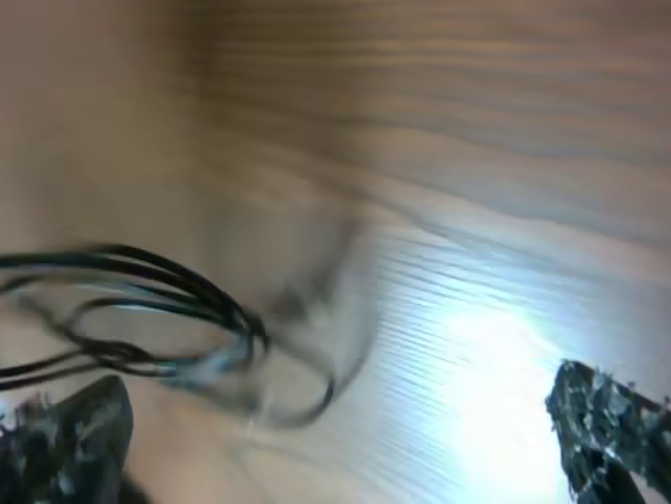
For this image, determine the depth of the spot at (123, 258). (in millimeters) Tell me briefly.
Answer:
395 mm, roughly.
the spot at (484, 401) further from lens than the spot at (204, 70)
Reply YES or NO.
Answer:
NO
What depth does the camera see the spot at (2, 157) at, in millimeters? Tell me briefly.
Answer:
That's 489 mm.
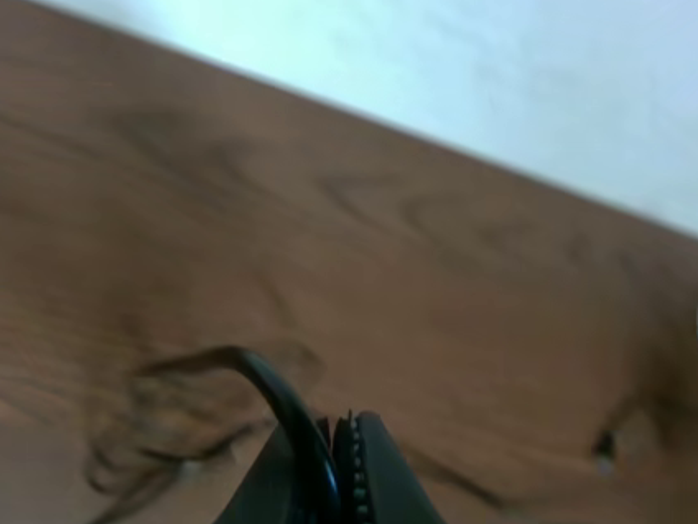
For this image, determine the depth of the spot at (226, 343). (in millimeters) Tell me briefly.
Answer:
432 mm, roughly.
the spot at (697, 495) further from lens than the spot at (506, 42)
Reply YES or NO.
Answer:
YES
What depth does the camera see the spot at (321, 318) at, in millimeters? Tell me briefly.
Answer:
That's 479 mm.
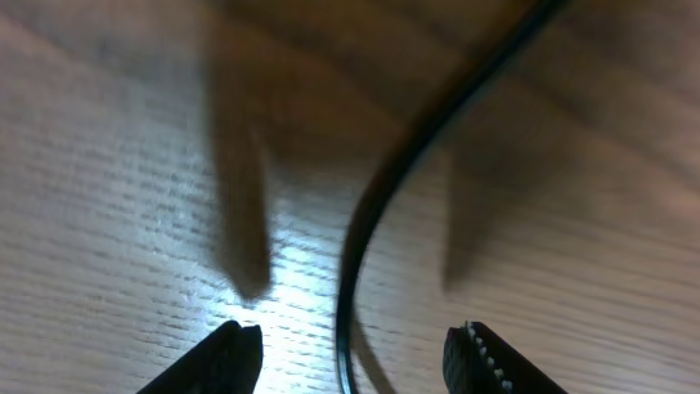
For this image, determine the depth of the spot at (84, 267). (in millimeters) Tell me briefly.
Answer:
98 mm, roughly.
the spot at (606, 368) further from lens than the spot at (188, 216)
Reply YES or NO.
Answer:
YES
What depth does the camera see the spot at (107, 383) at, in millimeters? Tell me briefly.
Answer:
That's 112 mm.
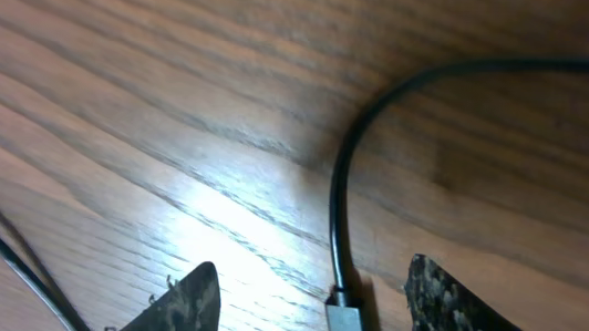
For this image, determine the depth of the spot at (0, 281). (in millimeters) Tell me briefly.
Answer:
171 mm, roughly.
the spot at (464, 323) further from lens than the spot at (322, 31)
Reply YES or NO.
Answer:
NO
What depth does the camera see the spot at (264, 300) at, in millimeters? Tell me briefly.
Answer:
That's 147 mm.
